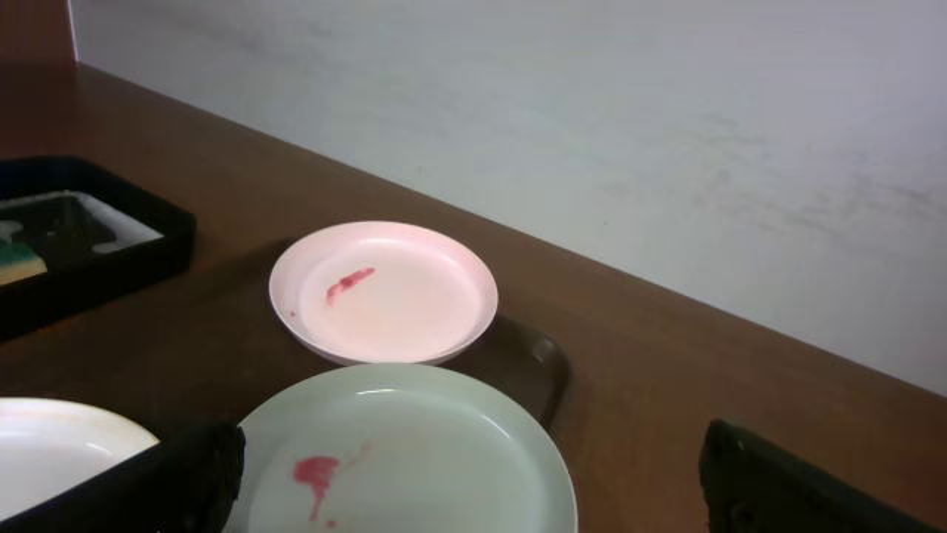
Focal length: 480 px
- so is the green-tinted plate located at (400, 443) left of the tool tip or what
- yes
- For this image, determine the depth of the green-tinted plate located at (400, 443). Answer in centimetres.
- approx. 30.0cm
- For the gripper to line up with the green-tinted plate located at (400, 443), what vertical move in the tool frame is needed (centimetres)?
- 15.5cm down
